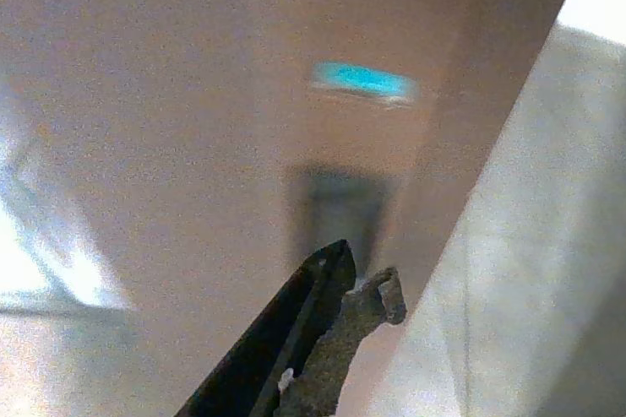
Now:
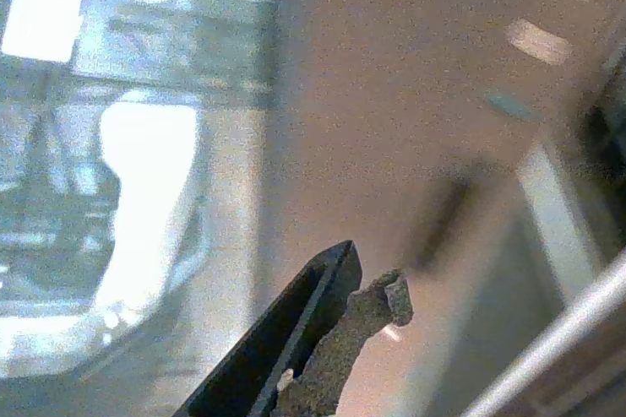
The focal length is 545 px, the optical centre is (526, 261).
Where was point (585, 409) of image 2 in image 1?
out of view
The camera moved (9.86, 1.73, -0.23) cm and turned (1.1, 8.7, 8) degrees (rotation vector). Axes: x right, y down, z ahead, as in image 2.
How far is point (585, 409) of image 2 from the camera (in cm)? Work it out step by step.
Match in image 1: out of view, so can't triangulate
Depth ≈ 46.7 cm
